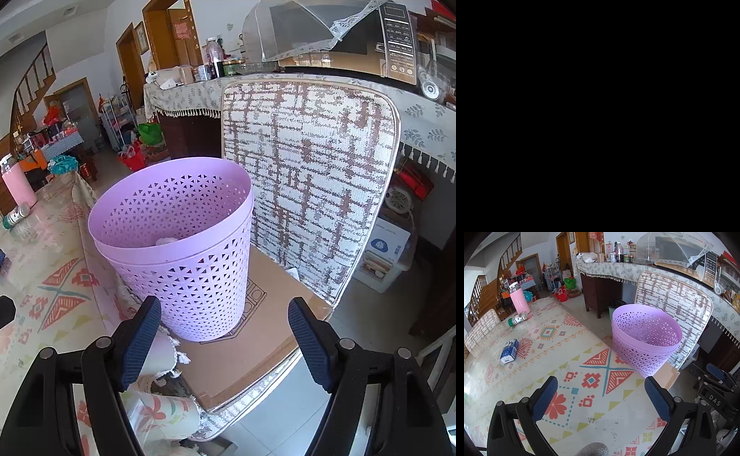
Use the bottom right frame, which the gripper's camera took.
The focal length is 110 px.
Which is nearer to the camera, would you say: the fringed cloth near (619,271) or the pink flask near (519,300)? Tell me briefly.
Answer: Going with the pink flask.
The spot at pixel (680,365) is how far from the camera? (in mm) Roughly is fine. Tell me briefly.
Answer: That's 463 mm.
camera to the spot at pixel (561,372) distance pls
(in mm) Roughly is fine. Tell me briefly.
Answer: It's 200 mm away.
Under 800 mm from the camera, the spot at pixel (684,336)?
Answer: Yes.
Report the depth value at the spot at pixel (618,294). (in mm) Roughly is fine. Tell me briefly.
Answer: Around 1593 mm.
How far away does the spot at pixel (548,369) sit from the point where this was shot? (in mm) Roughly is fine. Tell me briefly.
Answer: 206 mm or so.
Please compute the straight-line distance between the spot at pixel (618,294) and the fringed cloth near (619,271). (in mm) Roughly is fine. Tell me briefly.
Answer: 788 mm or so.
